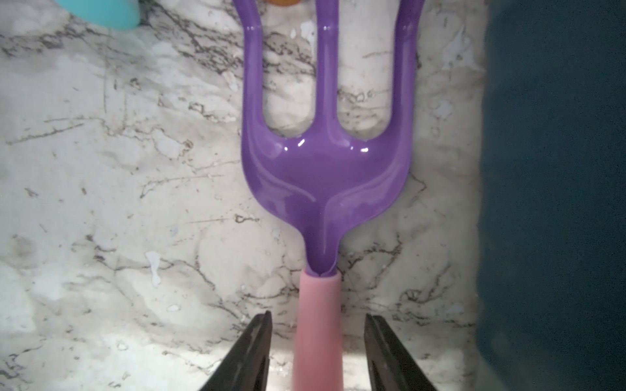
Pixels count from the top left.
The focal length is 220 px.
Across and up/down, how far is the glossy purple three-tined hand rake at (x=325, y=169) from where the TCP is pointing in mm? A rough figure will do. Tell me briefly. Jog 4 mm right and 57 mm up.
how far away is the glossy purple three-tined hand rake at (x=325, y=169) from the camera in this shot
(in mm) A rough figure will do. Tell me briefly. It's about 90 mm away.
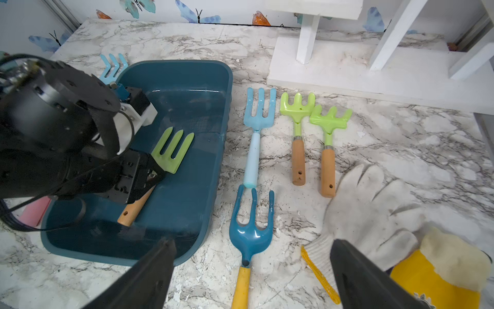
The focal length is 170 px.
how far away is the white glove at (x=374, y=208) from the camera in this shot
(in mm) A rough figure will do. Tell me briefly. It's about 279 mm away.
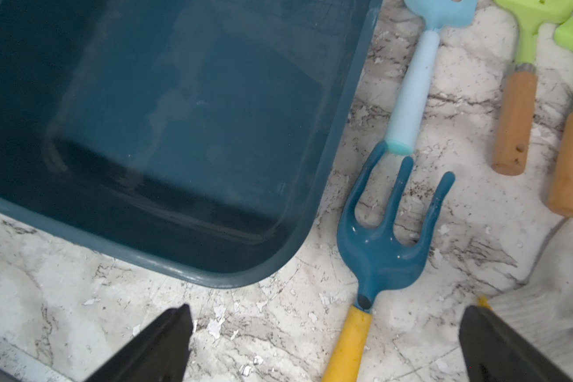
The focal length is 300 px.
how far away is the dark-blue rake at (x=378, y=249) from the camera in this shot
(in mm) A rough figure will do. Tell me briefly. It's about 219 mm away.
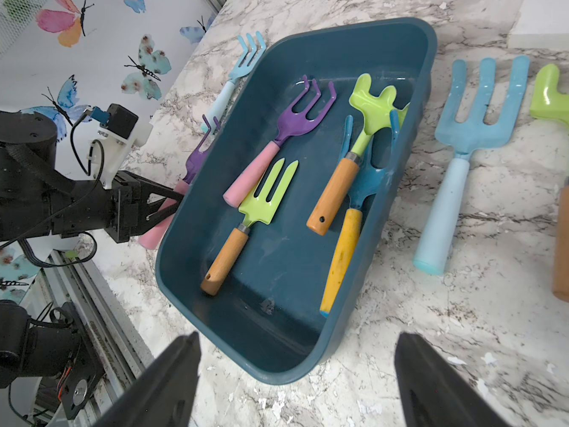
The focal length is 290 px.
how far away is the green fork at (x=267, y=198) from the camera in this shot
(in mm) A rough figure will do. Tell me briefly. It's about 374 mm away.
